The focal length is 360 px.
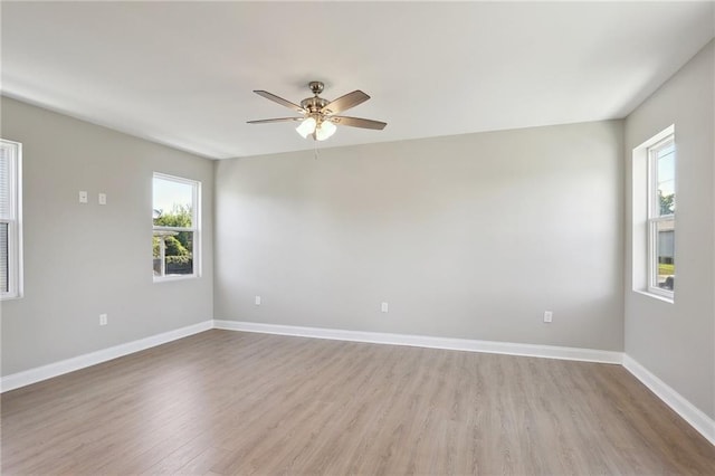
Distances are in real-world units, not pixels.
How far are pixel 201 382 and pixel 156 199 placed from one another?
252cm

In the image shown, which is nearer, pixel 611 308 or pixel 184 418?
pixel 184 418

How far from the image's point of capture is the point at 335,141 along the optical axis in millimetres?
4582

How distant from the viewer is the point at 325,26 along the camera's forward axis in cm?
212

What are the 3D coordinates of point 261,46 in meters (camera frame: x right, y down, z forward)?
(-0.62, -1.24, 2.33)

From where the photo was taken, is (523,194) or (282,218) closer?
(523,194)

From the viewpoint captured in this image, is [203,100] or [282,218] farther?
[282,218]

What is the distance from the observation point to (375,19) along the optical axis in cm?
205

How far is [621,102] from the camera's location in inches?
129

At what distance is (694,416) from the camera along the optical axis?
8.11 feet

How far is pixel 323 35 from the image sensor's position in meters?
2.21

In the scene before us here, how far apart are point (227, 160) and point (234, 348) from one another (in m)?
2.77

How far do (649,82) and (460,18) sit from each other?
6.29ft

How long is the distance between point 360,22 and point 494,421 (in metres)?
2.80

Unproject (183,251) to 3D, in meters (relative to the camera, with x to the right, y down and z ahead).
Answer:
(-2.45, 0.20, 5.06)

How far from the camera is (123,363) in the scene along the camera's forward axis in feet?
12.5

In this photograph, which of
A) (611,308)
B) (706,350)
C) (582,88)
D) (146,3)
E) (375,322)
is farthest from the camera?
(375,322)

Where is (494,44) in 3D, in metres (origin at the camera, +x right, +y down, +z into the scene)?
(0.88, -1.24, 2.29)

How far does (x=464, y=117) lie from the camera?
12.1ft

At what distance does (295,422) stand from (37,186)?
3181mm

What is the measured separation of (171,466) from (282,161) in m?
3.91

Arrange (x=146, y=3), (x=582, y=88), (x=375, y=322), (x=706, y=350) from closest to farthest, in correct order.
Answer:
(x=146, y=3)
(x=706, y=350)
(x=582, y=88)
(x=375, y=322)

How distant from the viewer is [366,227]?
15.4 feet
